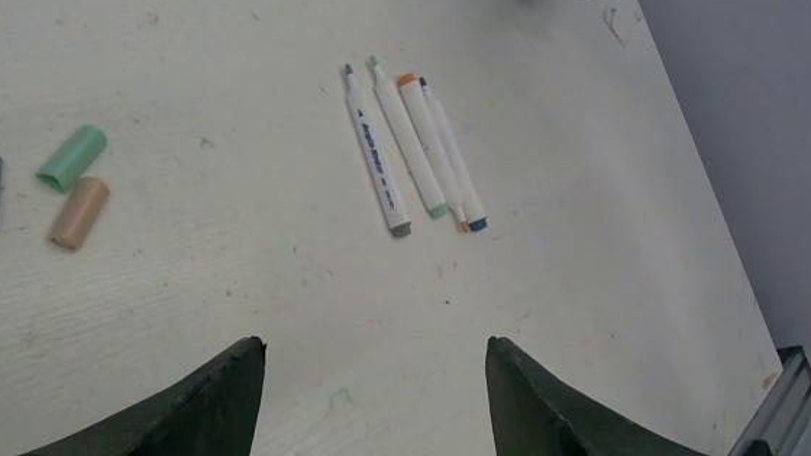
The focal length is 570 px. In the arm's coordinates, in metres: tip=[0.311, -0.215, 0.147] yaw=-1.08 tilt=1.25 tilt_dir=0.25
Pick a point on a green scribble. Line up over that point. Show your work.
Green scribble: at (339, 393)
Spot straight below the gripper: (208, 387)
Error right in the image ≈ 0.069 m
Error up in the image ≈ 0.002 m
Image right, in the arm's axes = (cos(yaw), sin(yaw)) = (cos(-1.08), sin(-1.08)) = (0.471, -0.882)
Image up, in the arm's axes = (-sin(yaw), cos(yaw)) = (0.882, 0.471)
Move = error right × image right + error up × image up = 0.069 × (0.471, -0.882) + 0.002 × (0.882, 0.471) = (0.034, -0.060) m
New position = tip + move = (0.311, -0.215) + (0.034, -0.060) = (0.345, -0.275) m
Distance to move = √(0.034² + (-0.060)²) = 0.069 m
Lined up to begin with (within 0.02 m)? 0.069 ≥ 0.02, so no
